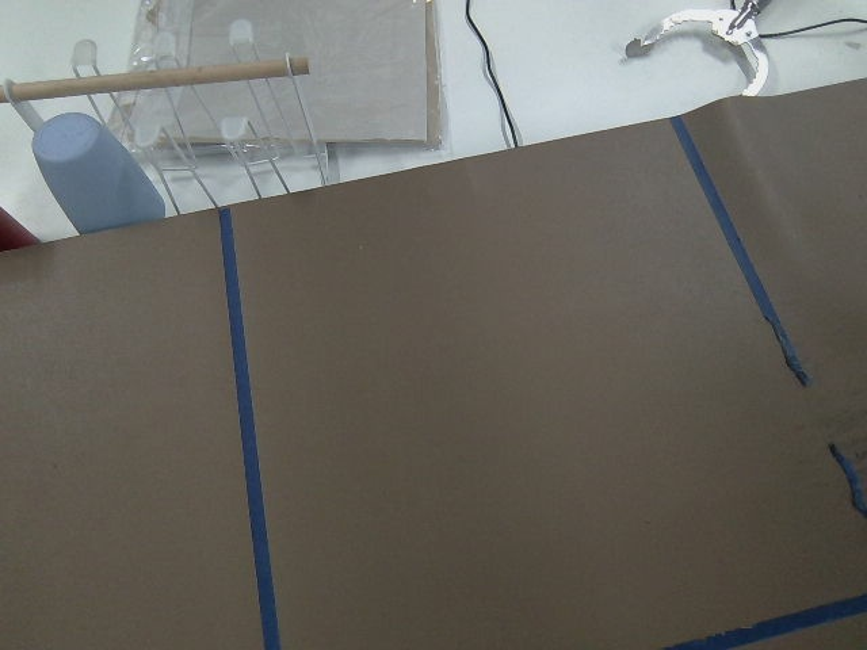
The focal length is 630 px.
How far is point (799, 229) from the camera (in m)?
0.515
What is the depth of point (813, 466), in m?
0.442
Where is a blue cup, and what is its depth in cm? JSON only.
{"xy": [94, 176], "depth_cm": 50.2}
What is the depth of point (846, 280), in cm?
49.7
